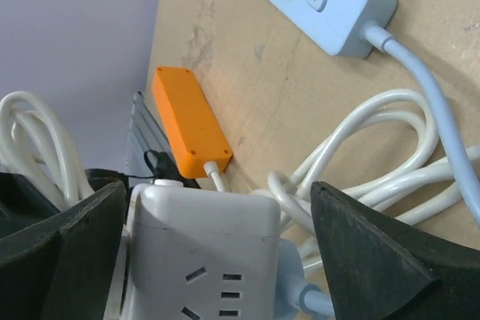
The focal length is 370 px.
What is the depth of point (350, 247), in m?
0.10
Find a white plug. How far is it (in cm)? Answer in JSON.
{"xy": [205, 233], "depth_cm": 13.5}
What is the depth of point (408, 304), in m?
0.07
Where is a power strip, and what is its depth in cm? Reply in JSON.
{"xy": [329, 1], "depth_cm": 22.4}
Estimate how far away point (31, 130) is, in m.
0.20
